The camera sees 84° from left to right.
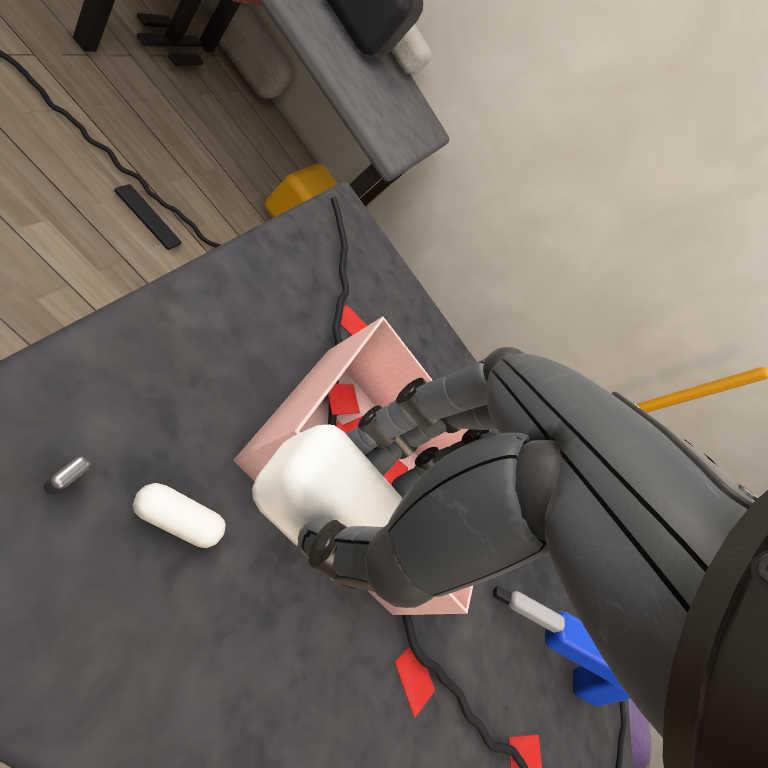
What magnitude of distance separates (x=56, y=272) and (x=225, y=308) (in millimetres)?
859

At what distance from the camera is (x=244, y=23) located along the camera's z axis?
1.811m

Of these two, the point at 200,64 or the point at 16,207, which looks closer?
the point at 16,207

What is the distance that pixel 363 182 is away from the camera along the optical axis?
1.302m

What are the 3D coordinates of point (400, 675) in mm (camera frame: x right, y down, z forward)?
(21, 369, 535)

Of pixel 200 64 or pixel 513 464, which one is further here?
pixel 200 64

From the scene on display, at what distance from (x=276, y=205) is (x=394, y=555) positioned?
5.944ft

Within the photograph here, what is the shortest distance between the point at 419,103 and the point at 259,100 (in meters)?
0.853

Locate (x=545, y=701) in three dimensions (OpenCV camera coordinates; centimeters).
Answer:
(28.3, 55.6, 73.9)

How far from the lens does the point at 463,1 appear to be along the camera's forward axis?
1.601 m

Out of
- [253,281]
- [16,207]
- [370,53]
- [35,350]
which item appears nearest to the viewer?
[35,350]

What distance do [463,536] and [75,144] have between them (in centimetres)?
166.0

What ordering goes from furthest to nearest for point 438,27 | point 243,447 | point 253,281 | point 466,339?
1. point 466,339
2. point 438,27
3. point 253,281
4. point 243,447

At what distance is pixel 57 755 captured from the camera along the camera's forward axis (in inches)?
11.87

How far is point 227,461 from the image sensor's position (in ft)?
1.547

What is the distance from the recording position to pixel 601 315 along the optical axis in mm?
2096

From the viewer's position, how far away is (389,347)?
0.603 metres

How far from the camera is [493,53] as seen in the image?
165.8 centimetres

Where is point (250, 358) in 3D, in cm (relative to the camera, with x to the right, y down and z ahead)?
(-17.2, -3.3, 54.3)

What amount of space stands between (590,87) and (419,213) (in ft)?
2.759

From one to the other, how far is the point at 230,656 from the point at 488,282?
6.831 ft

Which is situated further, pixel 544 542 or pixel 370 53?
pixel 370 53

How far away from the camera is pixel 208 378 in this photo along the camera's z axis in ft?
1.610
